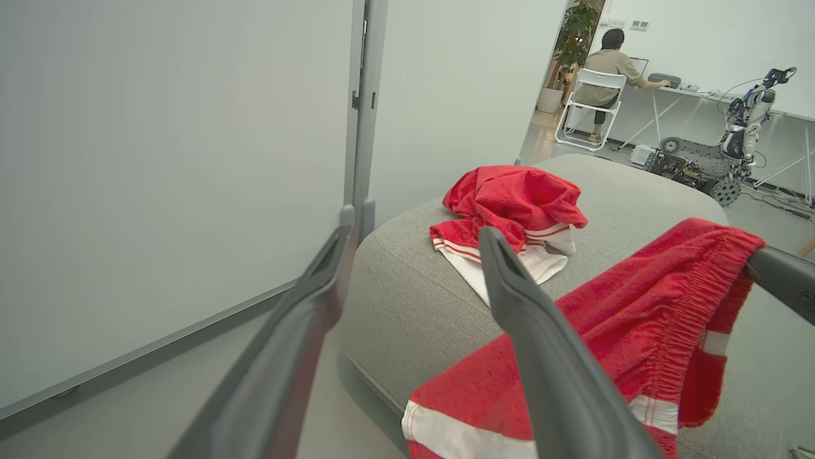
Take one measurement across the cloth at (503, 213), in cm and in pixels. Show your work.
Real span ≈ 20.6 cm
Edge pixels: (466, 173), (556, 272)
Span in the image = √((556 − 466)² + (272 − 173)²) = 134 px
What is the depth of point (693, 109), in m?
2.78
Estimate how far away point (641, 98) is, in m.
3.18
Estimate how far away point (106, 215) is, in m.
0.41
